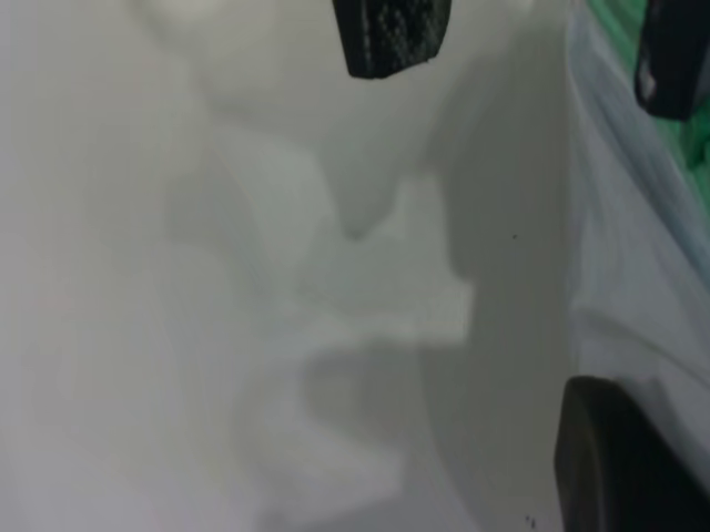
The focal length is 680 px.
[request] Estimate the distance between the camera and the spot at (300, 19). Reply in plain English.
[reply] In this image, the depth of the spot at (300, 19) is roughly 219 mm.
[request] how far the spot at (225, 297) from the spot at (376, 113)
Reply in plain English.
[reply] Between the spot at (225, 297) and the spot at (376, 113), the distance is 74 mm.
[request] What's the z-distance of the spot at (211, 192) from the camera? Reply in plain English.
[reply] The spot at (211, 192) is at a depth of 216 mm.
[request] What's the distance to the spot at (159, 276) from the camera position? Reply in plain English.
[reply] In this image, the depth of the spot at (159, 276) is roughly 213 mm.
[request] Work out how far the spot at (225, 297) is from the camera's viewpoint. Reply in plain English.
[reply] The camera is separated from the spot at (225, 297) by 210 mm.
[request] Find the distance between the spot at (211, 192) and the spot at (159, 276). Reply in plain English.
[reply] The spot at (159, 276) lies at a distance from the spot at (211, 192) of about 31 mm.
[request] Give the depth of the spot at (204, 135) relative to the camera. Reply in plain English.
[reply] The camera sees the spot at (204, 135) at a depth of 218 mm.
